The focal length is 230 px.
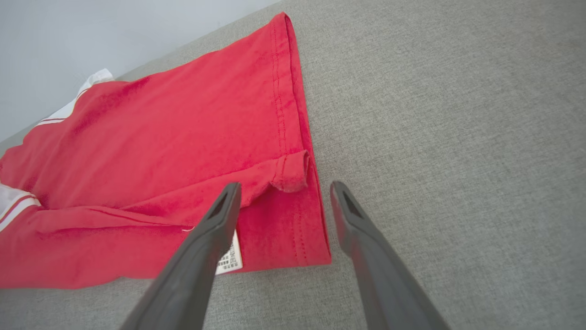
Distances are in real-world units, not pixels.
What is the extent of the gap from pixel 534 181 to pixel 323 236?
118 mm

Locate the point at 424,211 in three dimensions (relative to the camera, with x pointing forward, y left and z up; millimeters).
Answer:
(123, -73, -27)

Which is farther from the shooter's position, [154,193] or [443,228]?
[154,193]

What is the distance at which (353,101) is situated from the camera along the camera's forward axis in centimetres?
16.4

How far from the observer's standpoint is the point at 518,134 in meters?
0.127

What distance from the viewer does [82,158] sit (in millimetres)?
218

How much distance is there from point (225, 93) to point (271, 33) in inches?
2.85

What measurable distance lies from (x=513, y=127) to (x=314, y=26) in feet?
0.600

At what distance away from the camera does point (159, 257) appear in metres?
0.146

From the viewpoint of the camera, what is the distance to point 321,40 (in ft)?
0.675

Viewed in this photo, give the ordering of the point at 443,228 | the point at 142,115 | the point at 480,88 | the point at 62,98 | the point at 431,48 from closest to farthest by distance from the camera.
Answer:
the point at 443,228 → the point at 480,88 → the point at 431,48 → the point at 142,115 → the point at 62,98

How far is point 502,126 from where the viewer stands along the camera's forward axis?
5.14 inches

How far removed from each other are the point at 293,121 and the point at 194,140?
0.085 m

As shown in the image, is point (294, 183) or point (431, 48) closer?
point (294, 183)

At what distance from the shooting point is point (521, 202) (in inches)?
4.45

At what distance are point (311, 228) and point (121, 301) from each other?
0.142 metres

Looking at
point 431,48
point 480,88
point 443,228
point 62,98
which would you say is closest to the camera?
point 443,228

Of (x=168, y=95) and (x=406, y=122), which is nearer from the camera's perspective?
(x=406, y=122)

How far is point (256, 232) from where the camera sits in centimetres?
13.7

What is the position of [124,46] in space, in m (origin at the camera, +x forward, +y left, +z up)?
(0.430, 0.329, 0.230)

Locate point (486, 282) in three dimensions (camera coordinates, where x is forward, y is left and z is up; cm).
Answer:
(10.5, -9.5, -5.8)

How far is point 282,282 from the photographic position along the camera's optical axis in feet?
0.421

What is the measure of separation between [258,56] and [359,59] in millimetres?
91
